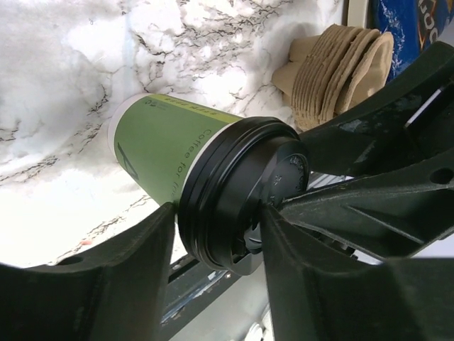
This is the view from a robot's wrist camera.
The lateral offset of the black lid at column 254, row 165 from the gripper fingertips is 0.018 m right.
